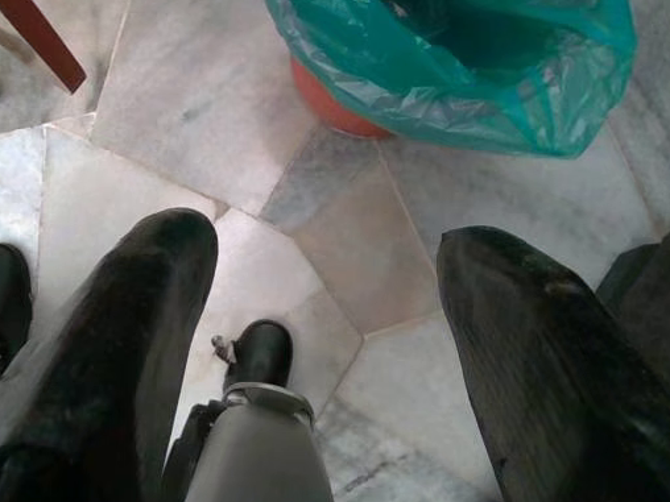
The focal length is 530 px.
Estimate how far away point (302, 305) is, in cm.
64.6
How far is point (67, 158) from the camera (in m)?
0.652
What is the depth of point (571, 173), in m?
0.671
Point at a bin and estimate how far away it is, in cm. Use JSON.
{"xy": [455, 16], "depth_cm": 58.4}
